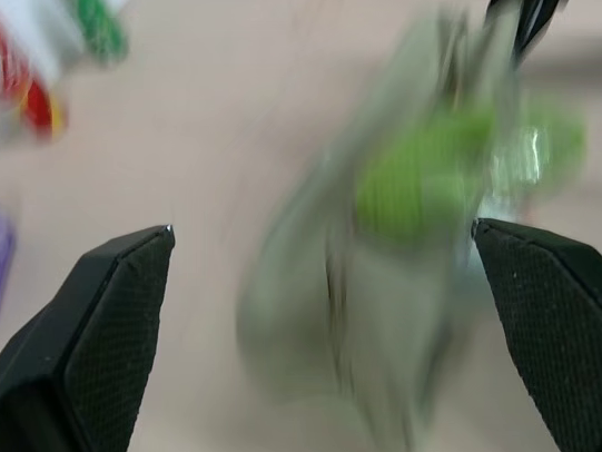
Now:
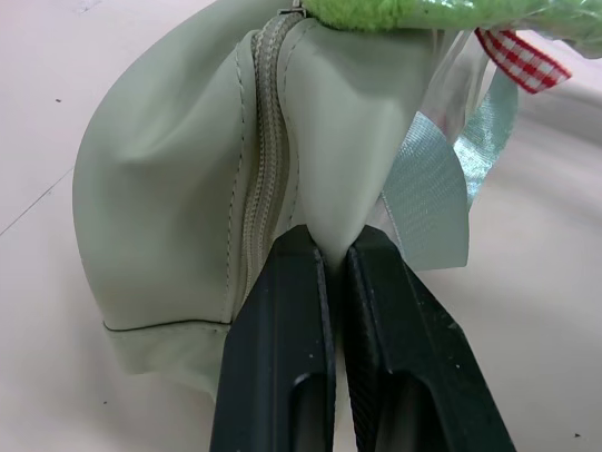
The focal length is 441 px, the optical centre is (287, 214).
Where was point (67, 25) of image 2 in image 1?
[146, 149]
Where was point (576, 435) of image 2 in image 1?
out of view
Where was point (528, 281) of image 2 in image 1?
hidden
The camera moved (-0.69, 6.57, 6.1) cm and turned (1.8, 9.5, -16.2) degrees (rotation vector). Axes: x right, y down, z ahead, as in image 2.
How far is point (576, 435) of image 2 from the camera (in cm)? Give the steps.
In image 1: out of view, so can't triangulate
Depth: about 19.5 cm
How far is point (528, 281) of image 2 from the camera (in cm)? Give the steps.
In image 1: hidden, so can't triangulate
Depth: about 24.9 cm
